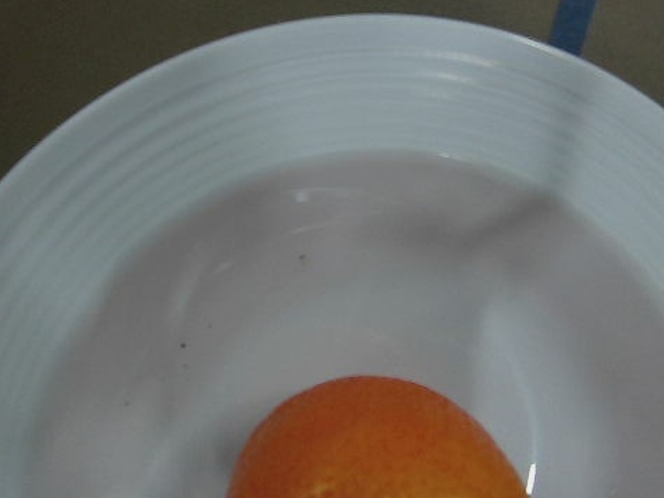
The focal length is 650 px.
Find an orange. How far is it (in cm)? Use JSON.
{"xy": [367, 469], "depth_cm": 11.4}
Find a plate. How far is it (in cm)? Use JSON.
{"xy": [432, 201], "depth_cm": 15.4}
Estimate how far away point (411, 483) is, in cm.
11.3
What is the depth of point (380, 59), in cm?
13.9
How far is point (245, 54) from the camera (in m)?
0.134
